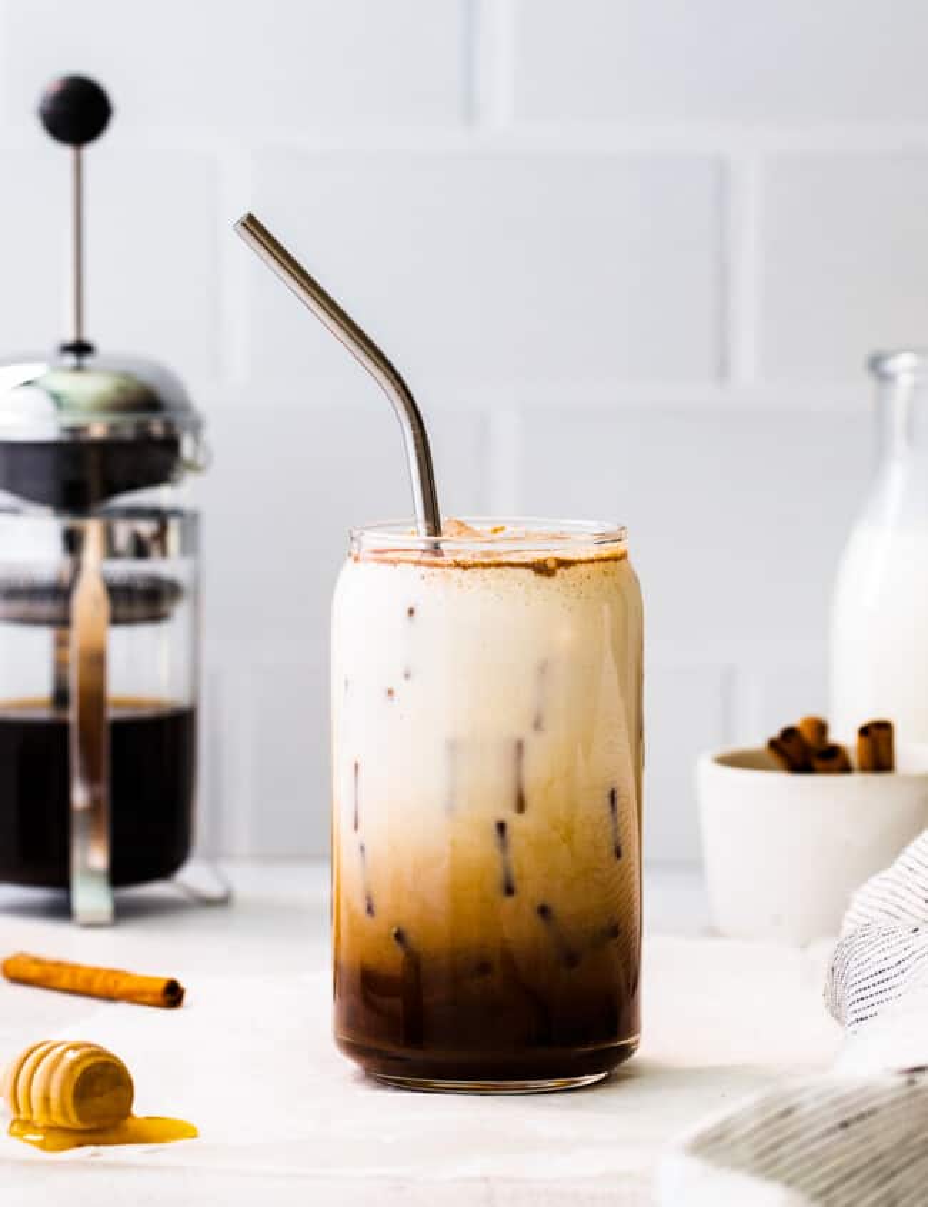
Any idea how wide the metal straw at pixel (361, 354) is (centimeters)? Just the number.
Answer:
0.5
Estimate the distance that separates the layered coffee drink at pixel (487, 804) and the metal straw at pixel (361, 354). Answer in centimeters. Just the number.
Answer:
11.1
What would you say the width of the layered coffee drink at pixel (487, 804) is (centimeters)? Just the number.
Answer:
7.0
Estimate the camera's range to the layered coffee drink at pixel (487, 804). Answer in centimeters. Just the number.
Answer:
71.4
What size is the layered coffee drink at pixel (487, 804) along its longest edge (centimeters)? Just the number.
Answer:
13.1
